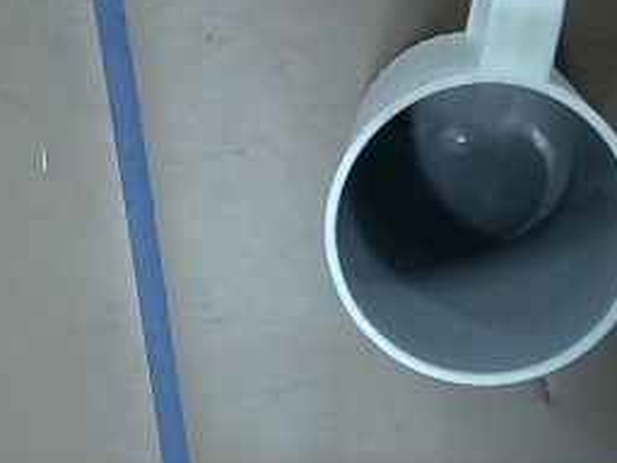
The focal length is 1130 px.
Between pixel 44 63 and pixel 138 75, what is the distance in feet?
0.103

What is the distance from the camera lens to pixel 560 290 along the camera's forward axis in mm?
319

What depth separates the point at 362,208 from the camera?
0.352 m

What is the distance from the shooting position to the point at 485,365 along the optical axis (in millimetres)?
298

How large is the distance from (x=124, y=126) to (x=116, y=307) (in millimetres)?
66

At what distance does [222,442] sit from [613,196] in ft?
0.607

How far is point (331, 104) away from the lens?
0.372m

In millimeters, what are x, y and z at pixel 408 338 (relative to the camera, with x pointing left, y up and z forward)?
(-27, -29, 302)

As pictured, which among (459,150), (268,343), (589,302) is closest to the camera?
(589,302)

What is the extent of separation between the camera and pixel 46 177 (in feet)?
1.281

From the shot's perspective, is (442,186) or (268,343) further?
(268,343)

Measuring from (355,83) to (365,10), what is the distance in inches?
0.95

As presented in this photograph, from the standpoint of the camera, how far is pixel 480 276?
1.161 feet

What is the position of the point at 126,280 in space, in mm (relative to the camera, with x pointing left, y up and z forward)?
(63, -17, 401)

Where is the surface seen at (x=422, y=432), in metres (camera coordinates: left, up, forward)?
(-0.042, -0.073, 0.411)

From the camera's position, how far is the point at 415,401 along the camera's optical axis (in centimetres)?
40.7

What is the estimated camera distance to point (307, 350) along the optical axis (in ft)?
1.326

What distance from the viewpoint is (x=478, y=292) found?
34.4cm

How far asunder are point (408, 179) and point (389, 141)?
0.048ft

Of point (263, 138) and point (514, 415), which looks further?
point (514, 415)

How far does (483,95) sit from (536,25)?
0.091 meters

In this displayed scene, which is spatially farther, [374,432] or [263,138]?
[374,432]

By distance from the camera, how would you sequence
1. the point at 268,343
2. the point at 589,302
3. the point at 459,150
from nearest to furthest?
1. the point at 589,302
2. the point at 459,150
3. the point at 268,343
